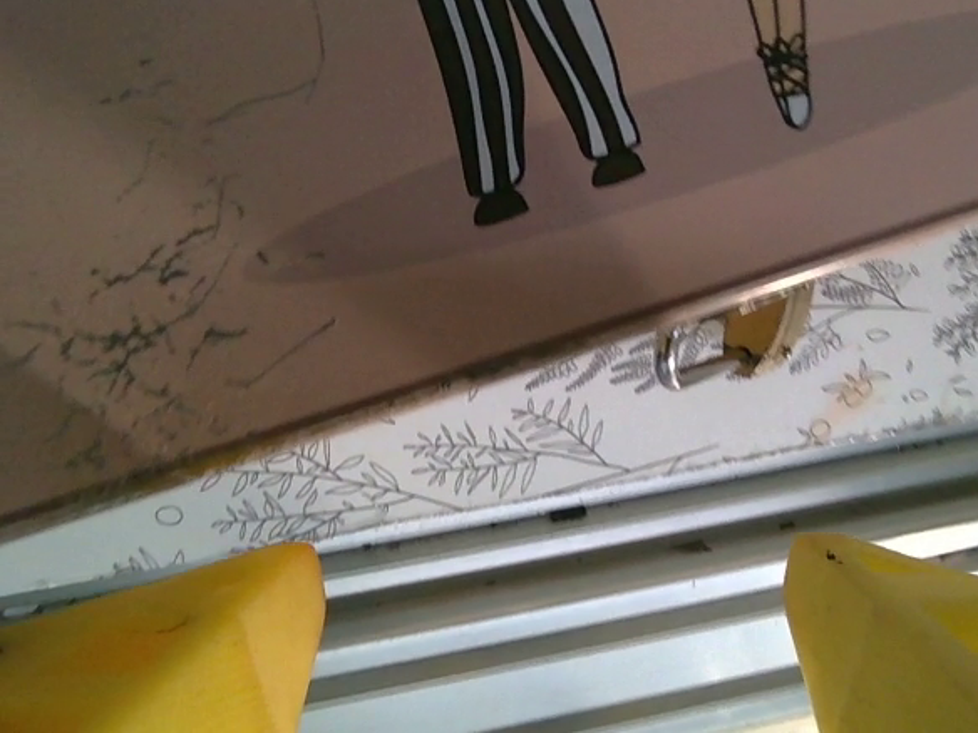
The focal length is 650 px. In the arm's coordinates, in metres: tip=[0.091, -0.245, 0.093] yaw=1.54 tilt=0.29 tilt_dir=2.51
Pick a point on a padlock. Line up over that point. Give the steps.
Padlock: at (739, 337)
Going straight down, the gripper lands at: (500, 401)
Gap right in the picture ~ 0.062 m
Gap up in the picture ~ 0.016 m
Picture right, in the arm's axes = (cos(yaw), sin(yaw)) = (cos(1.54), sin(1.54)) = (0.031, 1.000)
Picture up, in the arm's axes = (-sin(yaw), cos(yaw)) = (-1.000, 0.031)
Move = gap right * picture right + gap up * picture up = 0.062 * (0.031, 1.000) + 0.016 * (-1.000, 0.031) = (-0.014, 0.062) m
Goal = tip + move = (0.091, -0.245) + (-0.014, 0.062) = (0.077, -0.183) m
Length of the move = sqrt((-0.014)**2 + 0.062**2) = 0.064 m
Lined up already (within 0.02 m)? 0.064 >= 0.02, so no
